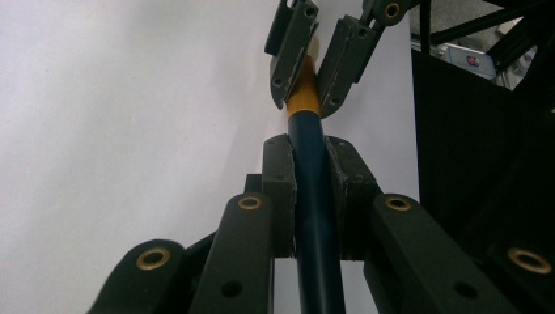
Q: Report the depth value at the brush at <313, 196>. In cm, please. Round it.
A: 8
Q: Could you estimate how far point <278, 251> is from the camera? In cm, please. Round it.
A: 8
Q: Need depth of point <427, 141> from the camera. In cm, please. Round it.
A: 16
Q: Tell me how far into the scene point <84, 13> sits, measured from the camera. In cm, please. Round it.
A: 17
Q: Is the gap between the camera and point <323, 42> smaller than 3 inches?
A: No
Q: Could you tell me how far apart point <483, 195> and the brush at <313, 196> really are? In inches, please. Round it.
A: 5
